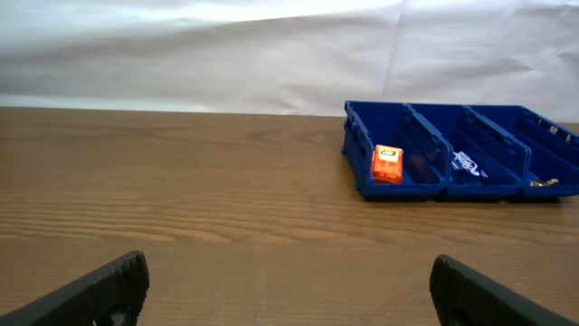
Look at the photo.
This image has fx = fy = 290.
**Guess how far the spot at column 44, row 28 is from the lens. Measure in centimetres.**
~53.7 centimetres

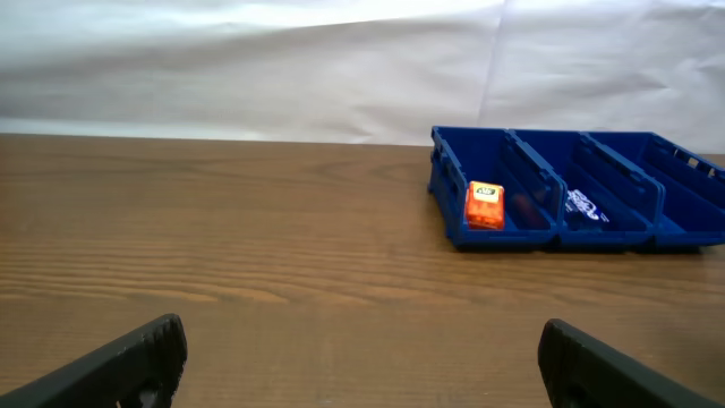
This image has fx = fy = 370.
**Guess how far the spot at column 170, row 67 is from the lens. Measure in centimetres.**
~55.9 centimetres

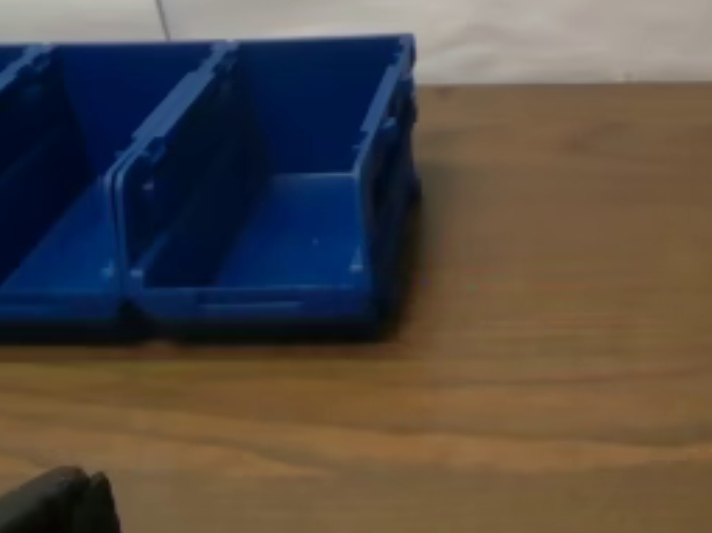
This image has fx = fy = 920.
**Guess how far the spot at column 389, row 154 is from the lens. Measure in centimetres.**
~41.4 centimetres

